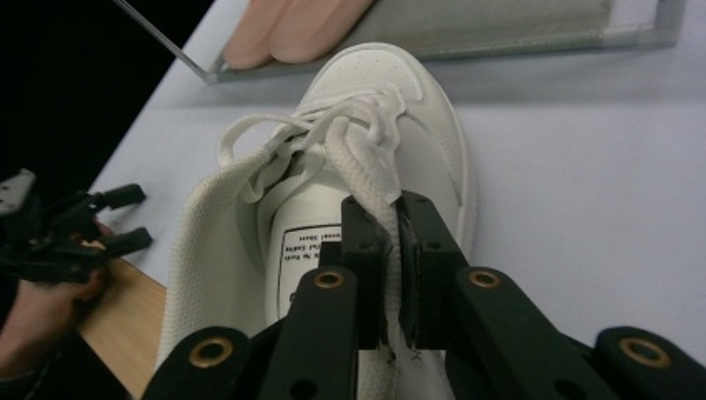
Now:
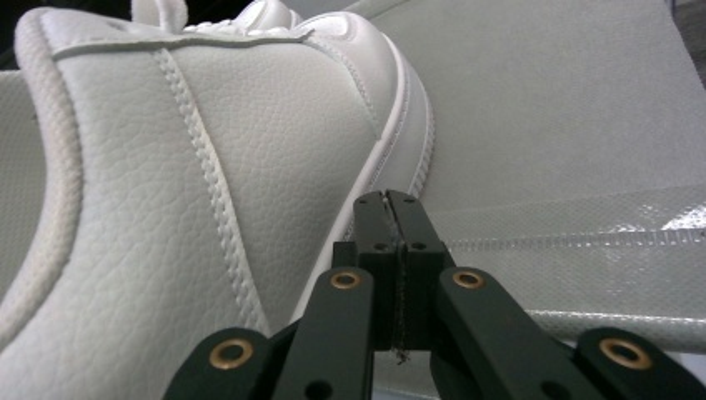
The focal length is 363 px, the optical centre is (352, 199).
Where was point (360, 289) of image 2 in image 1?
on the gripper
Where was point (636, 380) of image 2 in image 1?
on the gripper
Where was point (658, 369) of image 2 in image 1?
on the gripper
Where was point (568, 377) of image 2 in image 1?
on the gripper
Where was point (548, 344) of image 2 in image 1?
on the gripper
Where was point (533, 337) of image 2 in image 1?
on the gripper
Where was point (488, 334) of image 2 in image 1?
on the gripper
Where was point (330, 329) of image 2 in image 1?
on the gripper
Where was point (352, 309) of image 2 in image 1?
on the gripper
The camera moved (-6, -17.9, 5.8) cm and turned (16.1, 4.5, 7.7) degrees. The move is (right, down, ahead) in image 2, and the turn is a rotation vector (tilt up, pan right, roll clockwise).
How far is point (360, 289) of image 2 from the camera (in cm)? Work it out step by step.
Same point in image 1: it moves with the camera, so can't triangulate
Estimated depth: about 6.8 cm
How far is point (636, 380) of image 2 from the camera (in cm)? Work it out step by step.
Same point in image 1: it moves with the camera, so can't triangulate
Estimated depth: about 4.9 cm
